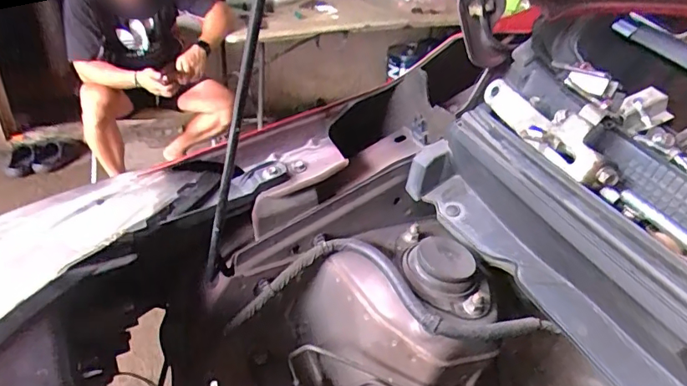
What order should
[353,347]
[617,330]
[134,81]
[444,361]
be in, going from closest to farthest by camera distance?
[617,330] → [444,361] → [353,347] → [134,81]

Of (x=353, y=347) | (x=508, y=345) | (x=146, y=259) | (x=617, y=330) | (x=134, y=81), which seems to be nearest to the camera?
(x=617, y=330)

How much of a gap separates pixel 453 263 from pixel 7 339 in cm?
38.4

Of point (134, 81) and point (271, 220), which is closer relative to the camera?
point (271, 220)

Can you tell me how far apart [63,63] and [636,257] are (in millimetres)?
2820

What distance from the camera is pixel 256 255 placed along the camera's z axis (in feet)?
1.661

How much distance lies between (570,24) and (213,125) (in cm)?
195.3

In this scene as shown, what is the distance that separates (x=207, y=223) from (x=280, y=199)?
7.4cm

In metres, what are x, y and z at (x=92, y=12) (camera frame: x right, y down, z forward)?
(-1.047, -0.751, 2.072)

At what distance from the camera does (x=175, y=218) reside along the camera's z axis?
0.451 m

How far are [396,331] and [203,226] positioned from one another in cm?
21.4

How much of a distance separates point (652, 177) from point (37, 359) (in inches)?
18.19

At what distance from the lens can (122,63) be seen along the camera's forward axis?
188.6 cm

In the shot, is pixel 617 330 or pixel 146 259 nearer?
pixel 617 330

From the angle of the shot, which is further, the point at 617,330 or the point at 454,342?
the point at 454,342

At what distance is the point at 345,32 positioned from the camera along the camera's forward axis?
2.085 metres

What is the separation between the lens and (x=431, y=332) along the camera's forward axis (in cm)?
46.6

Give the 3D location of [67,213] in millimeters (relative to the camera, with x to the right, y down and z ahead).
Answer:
(-243, 18, 436)

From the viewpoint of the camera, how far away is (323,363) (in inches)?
22.05

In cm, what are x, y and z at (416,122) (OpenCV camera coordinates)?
(8.3, -8.0, 56.2)

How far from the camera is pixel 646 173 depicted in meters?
0.368

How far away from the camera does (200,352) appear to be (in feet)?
1.774

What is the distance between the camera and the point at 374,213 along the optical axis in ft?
1.863
